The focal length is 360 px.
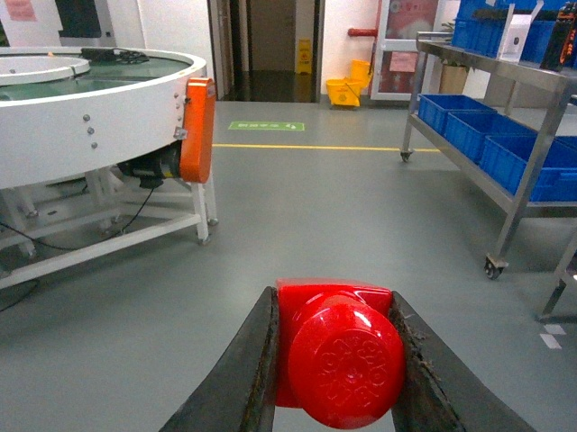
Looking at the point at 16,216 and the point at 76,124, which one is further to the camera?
the point at 16,216

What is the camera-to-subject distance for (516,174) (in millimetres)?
1574

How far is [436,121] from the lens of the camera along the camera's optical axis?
2.35 m

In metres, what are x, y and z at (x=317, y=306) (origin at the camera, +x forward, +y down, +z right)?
(0.084, 0.019, 0.006)

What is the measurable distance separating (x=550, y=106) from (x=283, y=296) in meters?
1.58

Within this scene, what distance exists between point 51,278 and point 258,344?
1.94 m

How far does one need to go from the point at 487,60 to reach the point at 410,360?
2070 millimetres

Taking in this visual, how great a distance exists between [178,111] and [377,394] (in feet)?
5.09

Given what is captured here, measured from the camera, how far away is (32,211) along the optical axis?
2.08m

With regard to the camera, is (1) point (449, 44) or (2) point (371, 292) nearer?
(2) point (371, 292)

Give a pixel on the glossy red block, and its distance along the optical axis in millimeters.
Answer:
[338,361], 75 millimeters

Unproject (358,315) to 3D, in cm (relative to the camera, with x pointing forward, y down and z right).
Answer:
(7.7, 1.9, 1.4)

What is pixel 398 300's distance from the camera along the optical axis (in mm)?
80

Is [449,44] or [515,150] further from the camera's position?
[449,44]

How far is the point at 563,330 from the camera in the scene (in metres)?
1.45

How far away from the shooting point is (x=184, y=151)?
1500 mm

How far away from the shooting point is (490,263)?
5.483ft

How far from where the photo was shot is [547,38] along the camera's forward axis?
5.266ft
